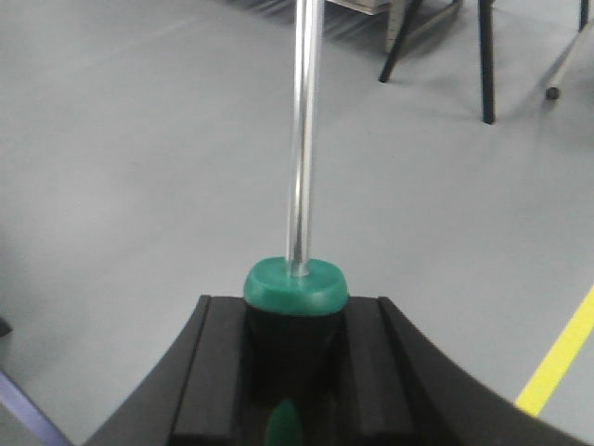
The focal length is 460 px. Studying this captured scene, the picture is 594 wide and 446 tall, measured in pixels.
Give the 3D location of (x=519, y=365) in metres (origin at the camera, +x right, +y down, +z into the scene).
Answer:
(0.596, 0.425, 1.238)

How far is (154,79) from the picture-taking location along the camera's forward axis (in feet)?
7.750

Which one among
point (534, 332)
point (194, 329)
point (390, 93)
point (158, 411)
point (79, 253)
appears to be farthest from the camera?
point (390, 93)

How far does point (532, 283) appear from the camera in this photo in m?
1.410

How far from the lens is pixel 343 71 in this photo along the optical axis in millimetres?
2322

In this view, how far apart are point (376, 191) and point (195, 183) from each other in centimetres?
70.2

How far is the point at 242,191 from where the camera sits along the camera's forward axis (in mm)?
1760

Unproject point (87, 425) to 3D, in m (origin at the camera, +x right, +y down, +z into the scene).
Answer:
(-0.532, 0.559, 1.188)

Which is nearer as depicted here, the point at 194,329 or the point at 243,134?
the point at 194,329

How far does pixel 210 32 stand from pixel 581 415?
2.483 m

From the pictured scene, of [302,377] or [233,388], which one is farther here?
[302,377]

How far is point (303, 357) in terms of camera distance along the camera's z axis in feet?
0.335

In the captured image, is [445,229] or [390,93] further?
[390,93]

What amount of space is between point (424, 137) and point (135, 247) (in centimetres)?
121.4

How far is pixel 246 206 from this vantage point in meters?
1.704

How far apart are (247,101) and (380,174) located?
0.779 metres

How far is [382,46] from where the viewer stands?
2.462 meters

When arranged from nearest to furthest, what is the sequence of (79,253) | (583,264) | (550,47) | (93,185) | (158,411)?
(158,411) < (583,264) < (79,253) < (93,185) < (550,47)

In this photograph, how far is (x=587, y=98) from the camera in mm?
2045

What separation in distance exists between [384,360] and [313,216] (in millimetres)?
1545

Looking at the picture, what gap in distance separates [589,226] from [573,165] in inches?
12.13

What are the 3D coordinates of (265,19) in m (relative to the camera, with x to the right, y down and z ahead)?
(-0.180, -1.122, 2.781)

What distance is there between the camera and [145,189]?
1799 mm
